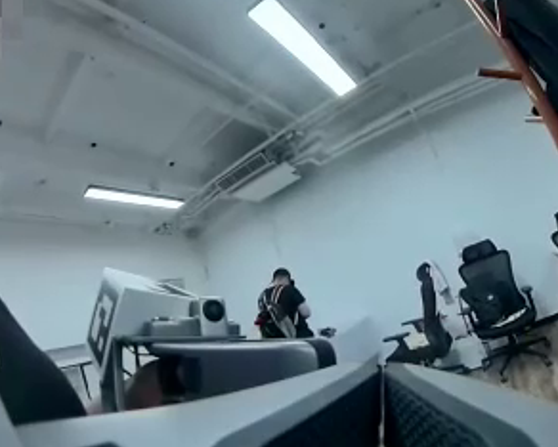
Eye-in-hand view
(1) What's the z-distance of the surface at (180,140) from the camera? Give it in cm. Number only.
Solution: 381
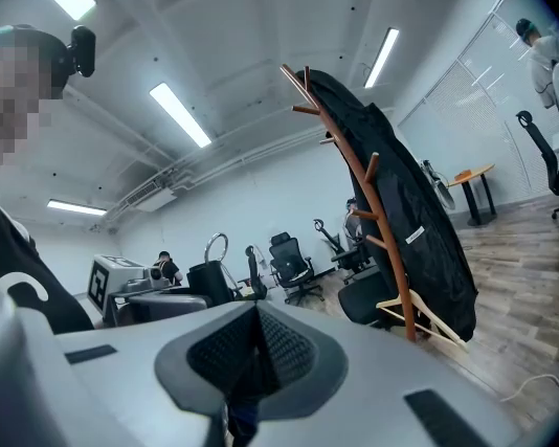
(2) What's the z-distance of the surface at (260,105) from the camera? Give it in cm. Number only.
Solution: 286
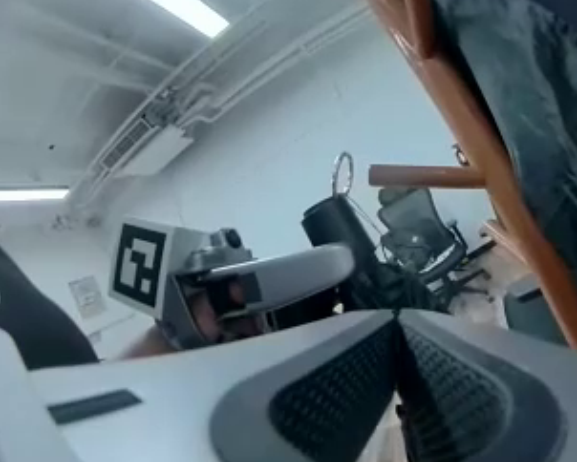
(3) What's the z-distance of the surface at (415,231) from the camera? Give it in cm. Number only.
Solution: 217
